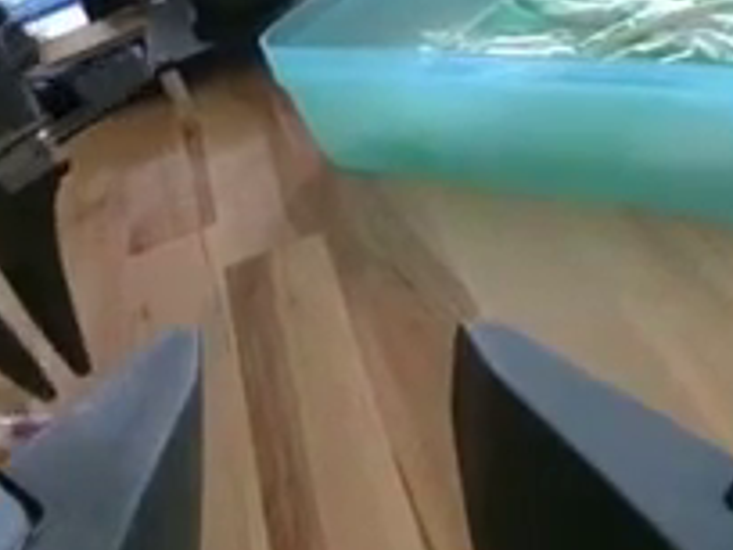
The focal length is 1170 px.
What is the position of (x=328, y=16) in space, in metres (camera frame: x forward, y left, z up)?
(0.537, 0.019, 0.121)

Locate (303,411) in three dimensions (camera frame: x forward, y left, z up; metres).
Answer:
(0.405, 0.023, -0.046)

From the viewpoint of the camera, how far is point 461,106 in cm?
45.4

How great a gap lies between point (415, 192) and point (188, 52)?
0.237 metres

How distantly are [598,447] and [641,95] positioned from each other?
0.332 m

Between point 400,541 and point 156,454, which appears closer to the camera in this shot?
point 156,454

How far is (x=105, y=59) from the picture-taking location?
0.686 m

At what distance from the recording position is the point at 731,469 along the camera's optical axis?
7.9cm

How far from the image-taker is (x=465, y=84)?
0.443 meters

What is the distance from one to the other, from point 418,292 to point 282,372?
0.194 ft

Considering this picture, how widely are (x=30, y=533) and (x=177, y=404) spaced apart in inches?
0.85

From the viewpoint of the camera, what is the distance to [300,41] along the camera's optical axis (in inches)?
20.68

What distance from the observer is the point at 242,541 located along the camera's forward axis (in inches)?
14.35

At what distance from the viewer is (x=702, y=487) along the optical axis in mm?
76

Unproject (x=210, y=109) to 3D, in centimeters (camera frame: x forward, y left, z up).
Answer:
(64.0, 8.8, 9.2)

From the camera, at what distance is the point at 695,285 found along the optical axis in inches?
15.61

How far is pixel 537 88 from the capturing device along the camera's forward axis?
423 millimetres

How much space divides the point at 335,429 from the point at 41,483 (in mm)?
323

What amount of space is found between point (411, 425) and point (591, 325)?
6.9cm
